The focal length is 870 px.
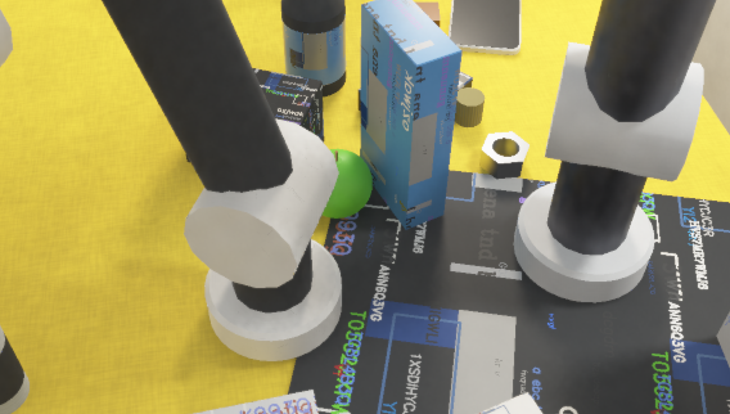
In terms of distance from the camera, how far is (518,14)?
942mm

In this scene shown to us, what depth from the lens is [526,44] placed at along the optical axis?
92.1 cm

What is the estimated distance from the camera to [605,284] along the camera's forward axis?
2.200 ft

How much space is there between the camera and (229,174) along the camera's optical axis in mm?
538

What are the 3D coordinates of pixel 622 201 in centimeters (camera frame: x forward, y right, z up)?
(63.5, 18.8, 0.4)

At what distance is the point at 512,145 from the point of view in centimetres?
79.3

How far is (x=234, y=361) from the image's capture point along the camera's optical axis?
0.66 metres

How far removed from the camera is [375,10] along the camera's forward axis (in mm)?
653

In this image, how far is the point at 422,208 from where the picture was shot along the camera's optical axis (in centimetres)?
73.0

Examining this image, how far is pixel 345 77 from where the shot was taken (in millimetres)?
871
